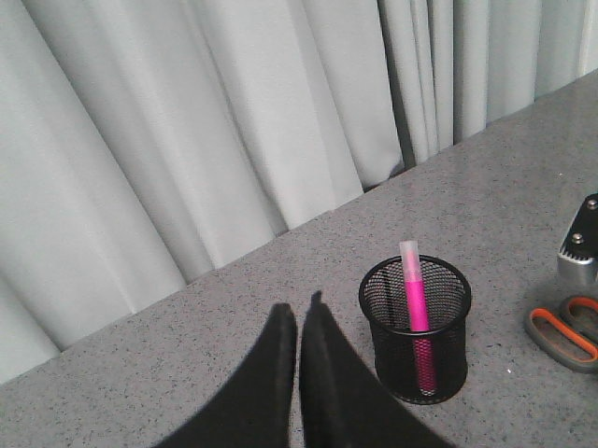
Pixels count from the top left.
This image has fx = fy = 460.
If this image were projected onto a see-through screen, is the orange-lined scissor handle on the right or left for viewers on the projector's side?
right
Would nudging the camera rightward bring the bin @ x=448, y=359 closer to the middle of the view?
yes
